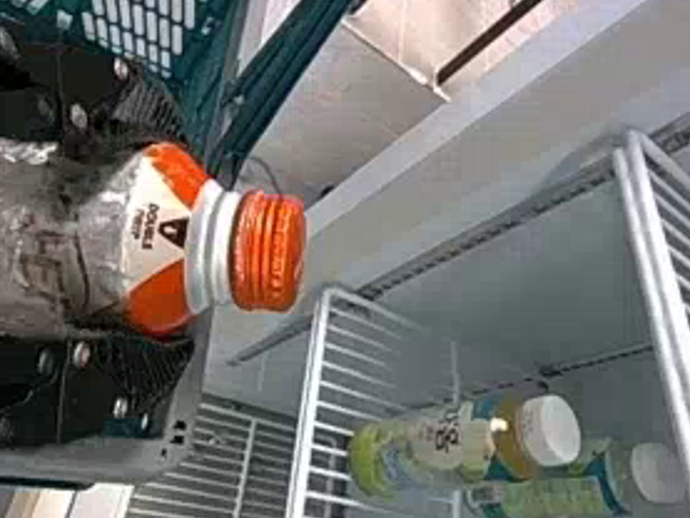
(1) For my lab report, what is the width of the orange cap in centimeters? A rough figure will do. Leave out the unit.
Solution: 2
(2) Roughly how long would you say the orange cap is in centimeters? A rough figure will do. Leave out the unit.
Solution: 4
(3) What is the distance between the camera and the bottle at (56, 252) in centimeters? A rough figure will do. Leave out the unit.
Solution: 15
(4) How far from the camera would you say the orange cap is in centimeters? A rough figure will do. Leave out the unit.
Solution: 17
